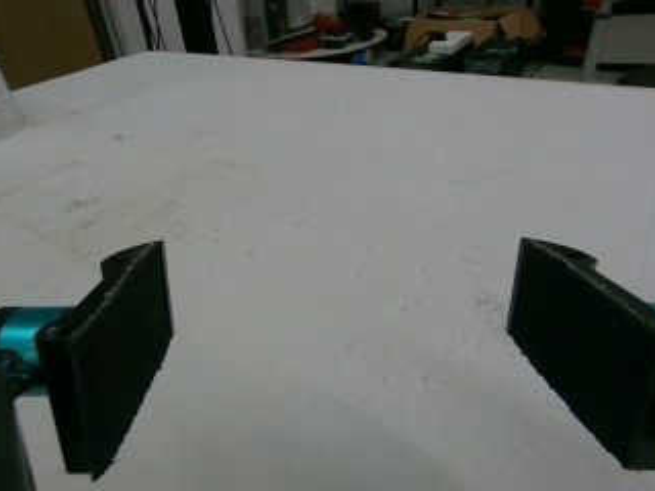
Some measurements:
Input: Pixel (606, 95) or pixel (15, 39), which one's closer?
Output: pixel (606, 95)
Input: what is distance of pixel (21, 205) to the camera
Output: approx. 0.277 meters
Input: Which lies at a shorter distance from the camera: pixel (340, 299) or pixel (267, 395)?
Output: pixel (267, 395)
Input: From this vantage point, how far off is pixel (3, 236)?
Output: approx. 0.247 meters
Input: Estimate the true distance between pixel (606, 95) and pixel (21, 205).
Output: approx. 0.429 meters
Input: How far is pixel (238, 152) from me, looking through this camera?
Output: approx. 0.319 meters
